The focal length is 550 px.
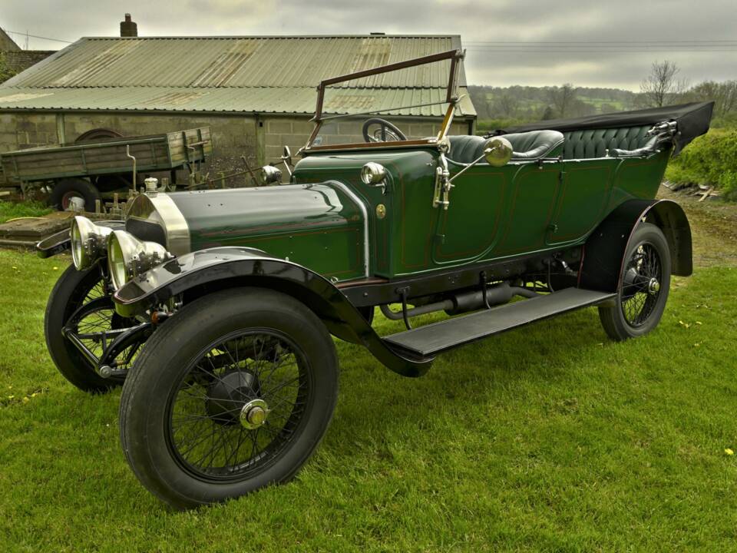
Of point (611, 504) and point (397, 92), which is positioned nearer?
point (611, 504)

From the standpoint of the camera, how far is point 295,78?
13.0m

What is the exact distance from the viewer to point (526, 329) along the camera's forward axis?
4621mm

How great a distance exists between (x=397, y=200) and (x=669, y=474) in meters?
1.88

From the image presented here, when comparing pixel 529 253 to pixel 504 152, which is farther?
pixel 529 253

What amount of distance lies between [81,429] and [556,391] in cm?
278

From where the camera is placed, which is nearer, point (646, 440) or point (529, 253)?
point (646, 440)

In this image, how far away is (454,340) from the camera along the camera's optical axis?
297 cm

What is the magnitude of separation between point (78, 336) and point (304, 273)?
1525 mm

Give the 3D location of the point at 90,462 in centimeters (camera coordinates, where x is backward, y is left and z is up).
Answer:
(-269, 135, -91)

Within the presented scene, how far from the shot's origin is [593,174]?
398 centimetres

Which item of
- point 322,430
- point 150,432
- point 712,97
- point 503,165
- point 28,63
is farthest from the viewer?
point 712,97

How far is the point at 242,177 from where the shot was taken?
37.6 feet

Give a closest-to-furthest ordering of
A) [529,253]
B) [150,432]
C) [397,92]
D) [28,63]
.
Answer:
1. [150,432]
2. [529,253]
3. [397,92]
4. [28,63]

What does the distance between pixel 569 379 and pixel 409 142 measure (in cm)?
188

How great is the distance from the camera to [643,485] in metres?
2.54

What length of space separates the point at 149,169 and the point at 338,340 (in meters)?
7.22

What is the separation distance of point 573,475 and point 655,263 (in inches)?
99.0

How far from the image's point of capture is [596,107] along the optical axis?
170ft

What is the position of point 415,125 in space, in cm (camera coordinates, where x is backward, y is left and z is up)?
(-373, -32, 102)

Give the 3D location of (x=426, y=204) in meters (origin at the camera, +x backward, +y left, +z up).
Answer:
(-3.05, -0.32, 0.40)

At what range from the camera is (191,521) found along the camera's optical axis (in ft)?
7.35

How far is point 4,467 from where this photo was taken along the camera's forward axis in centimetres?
265
